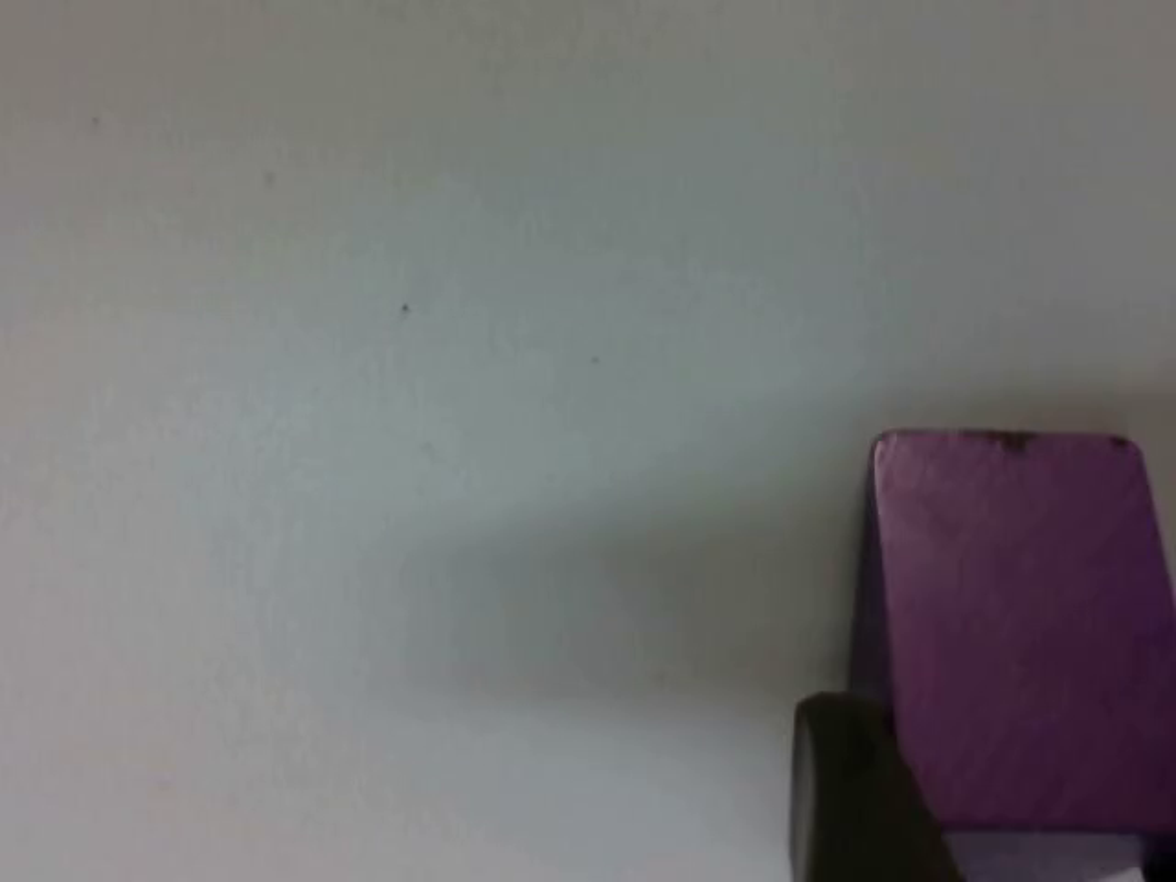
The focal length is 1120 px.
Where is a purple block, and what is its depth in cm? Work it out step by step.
Location: (1015, 629)
Edge pixels: (1014, 434), (1014, 829)
Size in pixels = 829 - 434 = 395 px
Physical size: about 4.3 cm
Depth = focal length * physical size / size in pixels = 1120 * 4.3 / 395 = 12.2 cm
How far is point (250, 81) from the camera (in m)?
0.118
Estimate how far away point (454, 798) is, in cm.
14.2
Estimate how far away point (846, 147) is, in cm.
12.0
